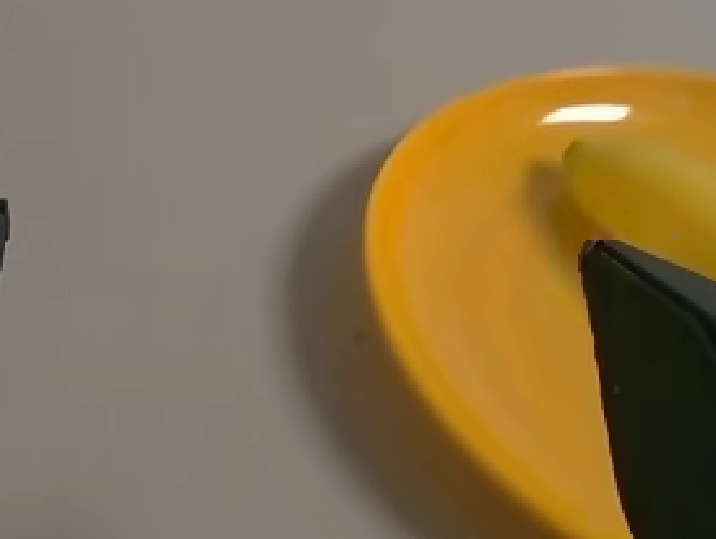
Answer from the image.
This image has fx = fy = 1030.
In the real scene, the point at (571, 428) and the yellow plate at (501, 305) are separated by 36 mm, point to point.
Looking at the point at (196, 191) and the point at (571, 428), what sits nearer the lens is the point at (571, 428).
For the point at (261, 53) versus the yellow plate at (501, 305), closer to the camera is the yellow plate at (501, 305).
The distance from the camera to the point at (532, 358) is 248 mm.
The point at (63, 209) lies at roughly 277 mm from the camera.
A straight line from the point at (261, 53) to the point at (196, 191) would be 77 mm long.
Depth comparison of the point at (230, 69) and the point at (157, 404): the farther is the point at (230, 69).
